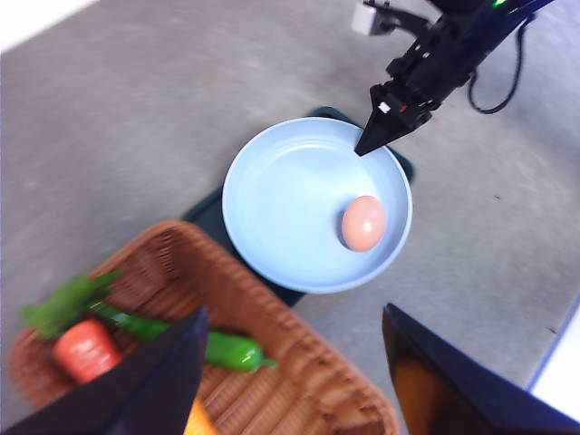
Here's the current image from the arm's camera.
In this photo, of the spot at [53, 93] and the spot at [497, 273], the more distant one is the spot at [53, 93].
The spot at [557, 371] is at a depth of 424 millimetres.
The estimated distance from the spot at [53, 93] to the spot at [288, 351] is 492 millimetres.
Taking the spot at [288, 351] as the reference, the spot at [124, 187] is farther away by 127 millimetres.
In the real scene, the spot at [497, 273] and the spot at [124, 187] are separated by 457 millimetres, point to point.
